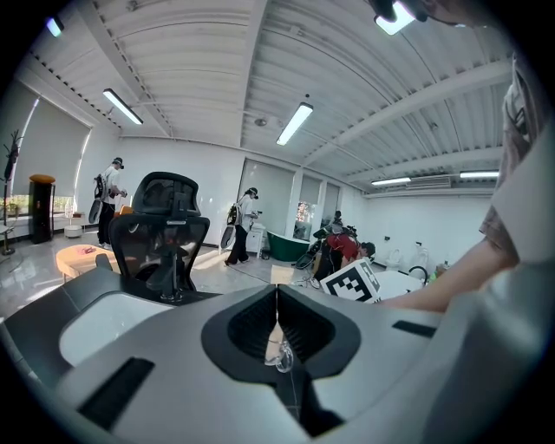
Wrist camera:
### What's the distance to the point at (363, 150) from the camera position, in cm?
Around 246.1 cm.

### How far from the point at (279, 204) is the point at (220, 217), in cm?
Around 171.6 cm.

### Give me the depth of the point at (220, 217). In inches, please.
Around 128.8 in.

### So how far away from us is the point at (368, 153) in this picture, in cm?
Around 248.7 cm.

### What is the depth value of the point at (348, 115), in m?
Around 1.639 m.

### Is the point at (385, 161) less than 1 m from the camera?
Nope.

